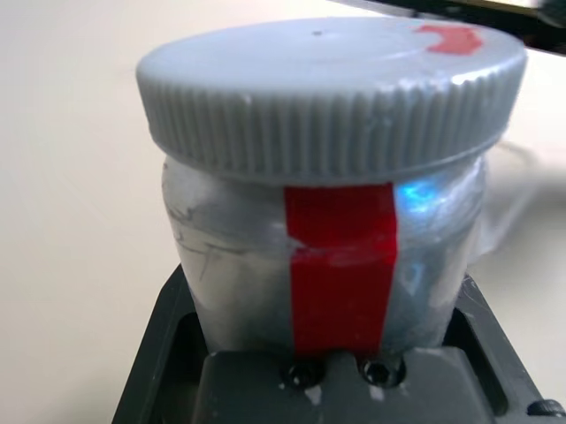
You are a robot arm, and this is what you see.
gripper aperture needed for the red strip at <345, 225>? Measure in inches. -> 0.7in
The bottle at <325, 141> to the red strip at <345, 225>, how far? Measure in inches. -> 0.6in
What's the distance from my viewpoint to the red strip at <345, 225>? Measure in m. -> 0.055m
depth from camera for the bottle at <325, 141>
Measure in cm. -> 4.9cm
